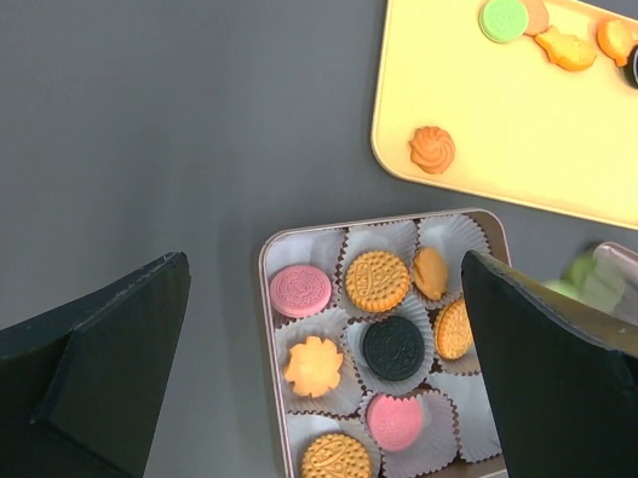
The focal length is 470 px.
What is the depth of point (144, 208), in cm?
34.3
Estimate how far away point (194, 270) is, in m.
0.345
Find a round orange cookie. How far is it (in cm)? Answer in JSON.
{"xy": [378, 275], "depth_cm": 35.3}
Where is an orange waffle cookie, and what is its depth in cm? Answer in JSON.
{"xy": [337, 462], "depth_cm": 32.3}
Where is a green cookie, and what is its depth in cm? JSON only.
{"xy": [504, 17], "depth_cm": 44.3}
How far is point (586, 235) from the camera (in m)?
0.438
